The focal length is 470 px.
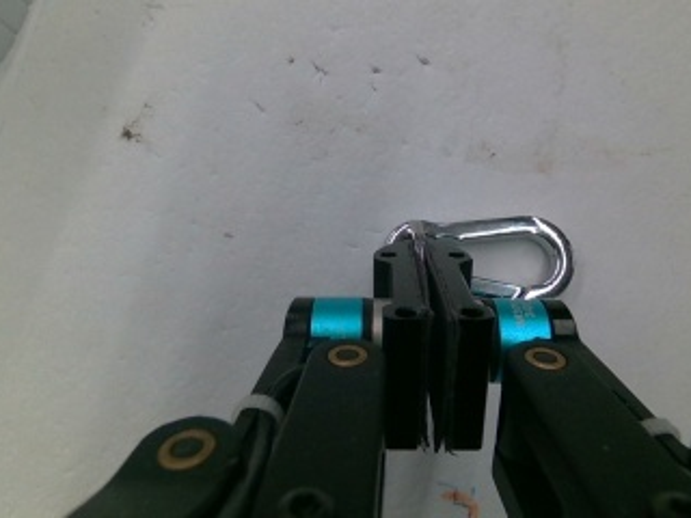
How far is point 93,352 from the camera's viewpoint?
0.129 meters

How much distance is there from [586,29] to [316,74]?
0.079 meters

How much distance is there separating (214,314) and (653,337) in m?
0.115

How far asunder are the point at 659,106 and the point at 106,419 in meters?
0.172

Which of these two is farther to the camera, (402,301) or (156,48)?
(156,48)

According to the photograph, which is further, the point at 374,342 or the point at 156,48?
the point at 156,48

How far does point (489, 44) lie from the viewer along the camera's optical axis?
13.2 cm

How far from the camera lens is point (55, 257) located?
5.29 inches

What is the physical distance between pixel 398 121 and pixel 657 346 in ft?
0.298

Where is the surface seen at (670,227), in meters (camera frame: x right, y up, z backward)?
(0.087, 0.008, -0.120)

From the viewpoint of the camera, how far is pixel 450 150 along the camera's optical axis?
0.128 meters

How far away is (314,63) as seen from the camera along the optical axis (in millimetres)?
136

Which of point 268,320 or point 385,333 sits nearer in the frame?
point 385,333

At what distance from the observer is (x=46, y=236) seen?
13.6 cm

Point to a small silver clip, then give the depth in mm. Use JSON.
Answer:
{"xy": [499, 257], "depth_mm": 122}

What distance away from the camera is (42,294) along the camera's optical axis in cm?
13.3

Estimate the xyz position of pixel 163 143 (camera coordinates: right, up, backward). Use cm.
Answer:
(-5.2, 3.3, -13.7)

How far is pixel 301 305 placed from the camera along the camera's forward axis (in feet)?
0.292
